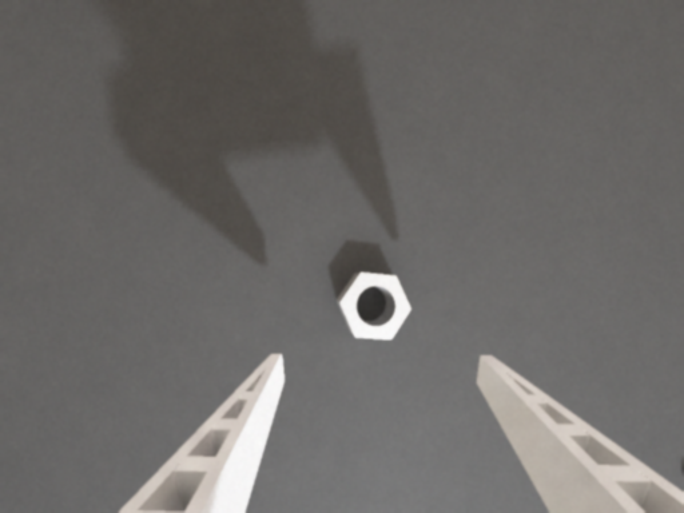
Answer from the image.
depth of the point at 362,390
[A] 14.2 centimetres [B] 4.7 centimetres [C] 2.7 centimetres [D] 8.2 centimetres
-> [A] 14.2 centimetres
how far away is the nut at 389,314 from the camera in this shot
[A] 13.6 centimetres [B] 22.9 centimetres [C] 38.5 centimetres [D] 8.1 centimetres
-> [A] 13.6 centimetres
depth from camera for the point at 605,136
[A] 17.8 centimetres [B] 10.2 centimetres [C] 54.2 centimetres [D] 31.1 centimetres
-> [A] 17.8 centimetres
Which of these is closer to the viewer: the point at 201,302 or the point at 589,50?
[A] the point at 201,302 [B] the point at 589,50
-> [A] the point at 201,302
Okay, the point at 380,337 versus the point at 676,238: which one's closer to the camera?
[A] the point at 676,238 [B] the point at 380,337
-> [B] the point at 380,337
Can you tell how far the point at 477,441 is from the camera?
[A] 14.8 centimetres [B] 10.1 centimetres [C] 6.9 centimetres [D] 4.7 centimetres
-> [A] 14.8 centimetres
